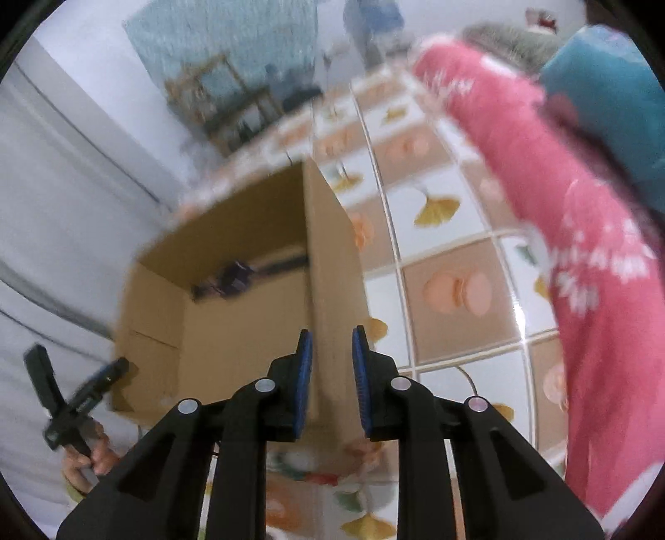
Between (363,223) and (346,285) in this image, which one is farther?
(363,223)

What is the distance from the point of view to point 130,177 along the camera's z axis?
4.067 feet

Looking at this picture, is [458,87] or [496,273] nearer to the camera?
[496,273]

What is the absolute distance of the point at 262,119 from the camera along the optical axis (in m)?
1.435

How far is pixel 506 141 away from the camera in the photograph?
23.4 cm

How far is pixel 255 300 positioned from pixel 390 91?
0.426 metres

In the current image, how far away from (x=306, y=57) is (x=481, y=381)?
187.5 cm

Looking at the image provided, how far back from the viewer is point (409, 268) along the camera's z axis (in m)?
0.226

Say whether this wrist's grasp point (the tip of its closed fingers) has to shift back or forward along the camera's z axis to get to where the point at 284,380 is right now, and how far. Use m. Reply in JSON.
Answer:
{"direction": "back", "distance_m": 0.044}

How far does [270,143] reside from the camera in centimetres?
46.9

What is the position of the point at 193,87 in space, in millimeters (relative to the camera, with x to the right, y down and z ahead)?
(-918, -1247, 1167)

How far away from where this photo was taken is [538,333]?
14.4 centimetres

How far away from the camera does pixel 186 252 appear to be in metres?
0.289

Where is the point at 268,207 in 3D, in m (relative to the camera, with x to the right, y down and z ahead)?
(-0.063, -0.068, 0.246)

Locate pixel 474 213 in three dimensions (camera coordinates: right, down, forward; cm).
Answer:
(14.1, -6.1, 21.8)

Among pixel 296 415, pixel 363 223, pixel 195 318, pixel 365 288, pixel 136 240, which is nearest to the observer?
pixel 296 415

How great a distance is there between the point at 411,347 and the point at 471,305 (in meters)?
0.059

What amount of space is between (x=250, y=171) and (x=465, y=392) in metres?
0.474

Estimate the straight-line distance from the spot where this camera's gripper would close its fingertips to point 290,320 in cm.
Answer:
13.3

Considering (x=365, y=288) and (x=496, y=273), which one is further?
(x=365, y=288)

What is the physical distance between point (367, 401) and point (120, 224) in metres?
1.699

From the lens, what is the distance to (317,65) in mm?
1276

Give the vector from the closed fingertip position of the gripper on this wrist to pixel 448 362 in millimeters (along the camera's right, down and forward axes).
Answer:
(89, 30, 43)

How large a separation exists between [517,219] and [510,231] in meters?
0.024

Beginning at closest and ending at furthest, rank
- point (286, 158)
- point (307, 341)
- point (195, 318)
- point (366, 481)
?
point (307, 341)
point (366, 481)
point (195, 318)
point (286, 158)

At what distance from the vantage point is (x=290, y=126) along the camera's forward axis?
47.3 cm

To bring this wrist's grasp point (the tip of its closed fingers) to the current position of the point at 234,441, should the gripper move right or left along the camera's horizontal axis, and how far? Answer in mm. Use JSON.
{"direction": "left", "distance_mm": 27}
